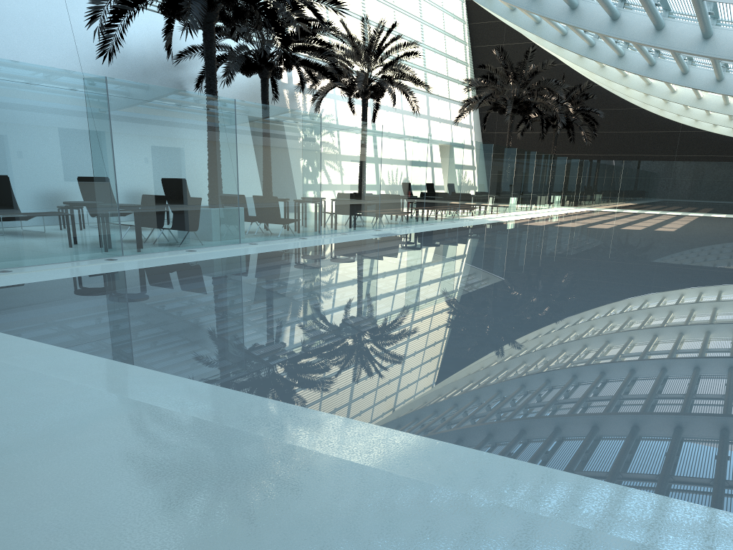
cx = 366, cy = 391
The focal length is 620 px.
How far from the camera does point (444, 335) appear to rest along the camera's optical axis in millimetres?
5869

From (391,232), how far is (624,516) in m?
14.7

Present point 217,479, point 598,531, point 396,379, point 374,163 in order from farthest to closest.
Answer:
point 374,163
point 396,379
point 217,479
point 598,531

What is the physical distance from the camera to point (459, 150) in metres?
20.8

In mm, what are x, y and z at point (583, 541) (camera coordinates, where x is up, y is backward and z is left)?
(-597, -2475, -862)

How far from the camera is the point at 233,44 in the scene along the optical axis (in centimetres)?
2079

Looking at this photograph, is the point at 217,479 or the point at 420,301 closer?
the point at 217,479

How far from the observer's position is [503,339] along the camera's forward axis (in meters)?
5.80

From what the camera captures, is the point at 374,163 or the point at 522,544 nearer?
the point at 522,544

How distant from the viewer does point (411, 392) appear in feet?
14.0

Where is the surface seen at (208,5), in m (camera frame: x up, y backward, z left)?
(7.13, -11.53, 2.92)

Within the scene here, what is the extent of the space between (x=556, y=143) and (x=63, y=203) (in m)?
34.9

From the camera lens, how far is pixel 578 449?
3446mm

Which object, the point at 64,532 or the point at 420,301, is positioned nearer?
the point at 64,532

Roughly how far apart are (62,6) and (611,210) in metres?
29.1

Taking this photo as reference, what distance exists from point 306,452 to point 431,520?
2.81ft

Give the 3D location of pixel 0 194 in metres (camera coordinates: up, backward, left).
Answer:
(2.63, -8.33, 4.89)

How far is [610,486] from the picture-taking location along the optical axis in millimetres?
3023

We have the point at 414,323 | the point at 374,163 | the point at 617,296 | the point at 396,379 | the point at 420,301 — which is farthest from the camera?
the point at 374,163

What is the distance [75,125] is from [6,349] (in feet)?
18.3

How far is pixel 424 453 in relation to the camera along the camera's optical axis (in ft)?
10.8

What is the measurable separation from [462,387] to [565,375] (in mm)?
902

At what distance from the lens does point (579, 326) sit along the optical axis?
253 inches
